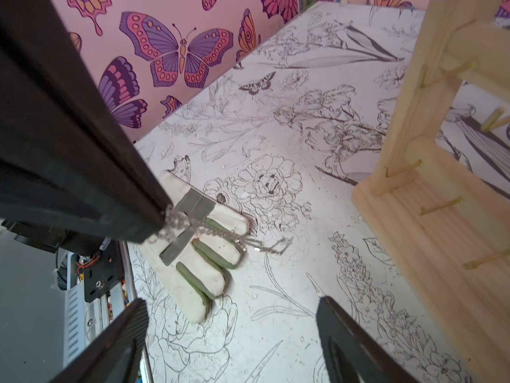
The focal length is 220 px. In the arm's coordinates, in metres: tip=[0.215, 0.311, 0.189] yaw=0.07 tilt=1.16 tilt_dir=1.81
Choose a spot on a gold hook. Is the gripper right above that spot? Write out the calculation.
Gold hook: pixel (471, 64)
Spot straight below the gripper: (294, 344)
Error right in the image ≈ 0.147 m
Error up in the image ≈ 0.110 m
Image right, in the arm's axes = (cos(yaw), sin(yaw)) = (cos(0.07), sin(0.07)) = (0.998, 0.070)
Image up, in the arm's axes = (-sin(yaw), cos(yaw)) = (-0.070, 0.998)
Move = error right × image right + error up × image up = 0.147 × (0.998, 0.070) + 0.110 × (-0.070, 0.998) = (0.139, 0.120) m
Goal = tip + move = (0.215, 0.311) + (0.139, 0.120) = (0.354, 0.431) m
Length of the move = √(0.139² + 0.120²) = 0.184 m
Lined up (within 0.02 m)? 0.184 ≥ 0.02, so no
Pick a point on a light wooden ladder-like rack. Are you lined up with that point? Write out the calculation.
Light wooden ladder-like rack: pixel (460, 242)
Spot straight below the gripper: (294, 344)
Error right in the image ≈ 0.175 m
Error up in the image ≈ 0.072 m
Image right, in the arm's axes = (cos(yaw), sin(yaw)) = (cos(0.07), sin(0.07)) = (0.998, 0.070)
Image up, in the arm's axes = (-sin(yaw), cos(yaw)) = (-0.070, 0.998)
Move = error right × image right + error up × image up = 0.175 × (0.998, 0.070) + 0.072 × (-0.070, 0.998) = (0.170, 0.084) m
Goal = tip + move = (0.215, 0.311) + (0.170, 0.084) = (0.385, 0.395) m
Length of the move = √(0.170² + 0.084²) = 0.190 m
Lined up (within 0.02 m)? 0.190 ≥ 0.02, so no
